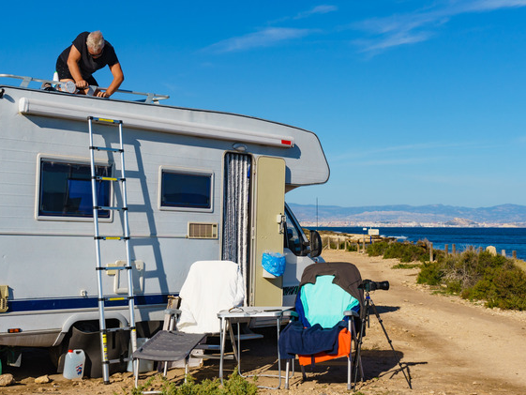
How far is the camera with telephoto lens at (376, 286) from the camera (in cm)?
762.5
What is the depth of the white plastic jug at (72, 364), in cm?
709.0
